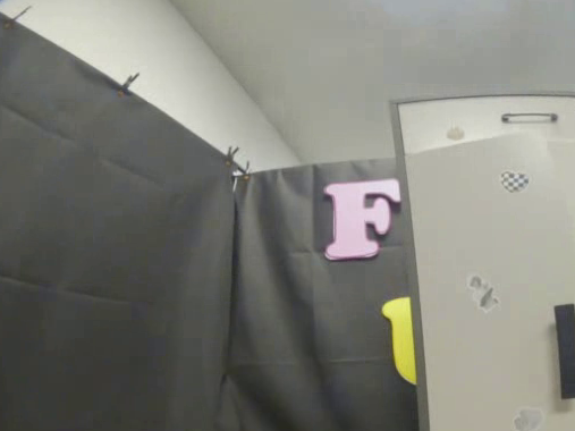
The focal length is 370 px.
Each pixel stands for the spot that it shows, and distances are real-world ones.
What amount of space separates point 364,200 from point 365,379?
0.735 metres

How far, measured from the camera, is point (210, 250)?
127.9 cm

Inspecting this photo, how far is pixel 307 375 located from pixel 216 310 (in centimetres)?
39.9

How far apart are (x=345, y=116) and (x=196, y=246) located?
2.243 metres

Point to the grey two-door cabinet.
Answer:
[554, 327]

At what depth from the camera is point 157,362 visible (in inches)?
35.06

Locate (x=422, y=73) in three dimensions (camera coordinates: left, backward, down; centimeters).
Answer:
(-89.3, -239.2, -125.4)

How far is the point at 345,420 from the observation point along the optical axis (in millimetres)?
953

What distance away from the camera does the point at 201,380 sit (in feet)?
3.257

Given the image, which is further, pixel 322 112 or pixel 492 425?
pixel 322 112

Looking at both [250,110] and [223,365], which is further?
[250,110]

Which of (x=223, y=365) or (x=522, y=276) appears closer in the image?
(x=522, y=276)

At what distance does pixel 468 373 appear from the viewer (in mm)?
465

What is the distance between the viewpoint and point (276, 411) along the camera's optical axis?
1.019 meters

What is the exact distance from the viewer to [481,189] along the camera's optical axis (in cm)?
59.0

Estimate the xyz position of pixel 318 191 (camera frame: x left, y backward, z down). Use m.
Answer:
(-0.117, -1.427, -0.109)

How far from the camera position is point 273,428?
3.259ft

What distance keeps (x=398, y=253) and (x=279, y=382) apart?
0.644 metres
